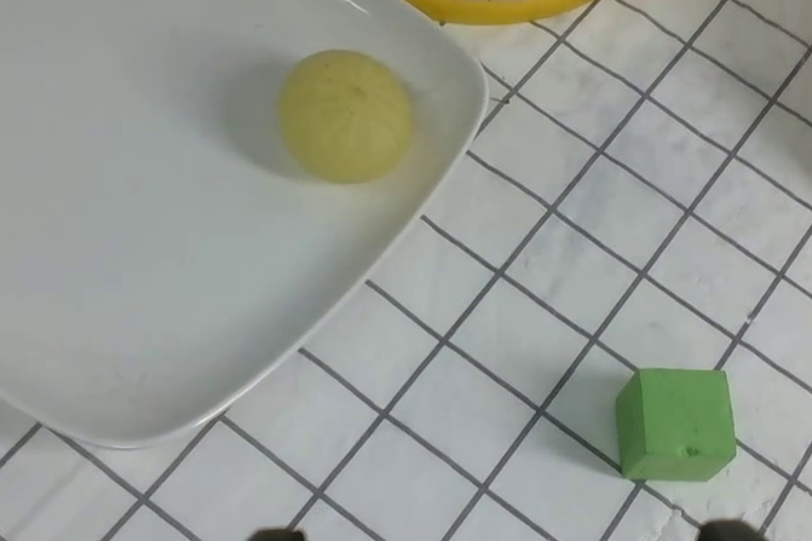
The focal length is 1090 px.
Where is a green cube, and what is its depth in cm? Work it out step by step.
Position in the image: (671, 403)
Opposite edges: (617, 425), (732, 425)
Apparent size = 732 - 617 = 115 px
Real size ≈ 4.3 cm
Depth = focal length * real size / apparent size = 1090 * 4.3 / 115 = 40.8 cm
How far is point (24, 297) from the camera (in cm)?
41.9
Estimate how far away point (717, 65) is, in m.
0.523
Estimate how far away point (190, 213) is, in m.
0.444
